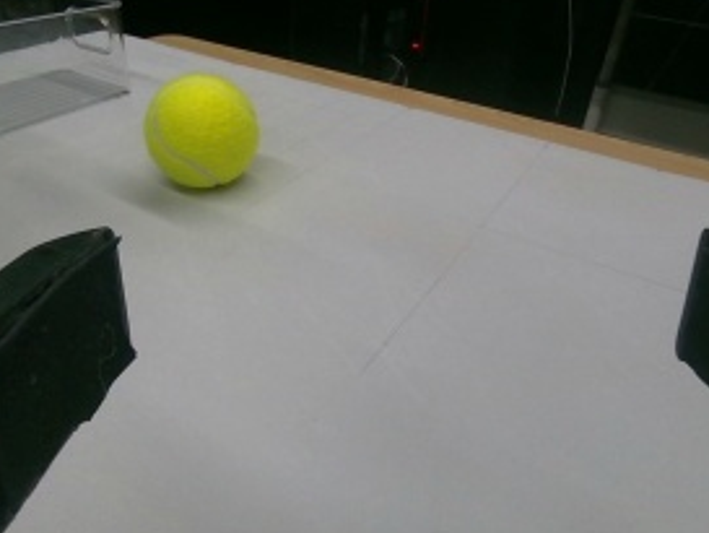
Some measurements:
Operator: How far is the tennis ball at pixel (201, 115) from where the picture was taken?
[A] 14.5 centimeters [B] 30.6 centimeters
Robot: [B] 30.6 centimeters
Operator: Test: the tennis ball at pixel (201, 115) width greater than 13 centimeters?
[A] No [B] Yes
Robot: [A] No
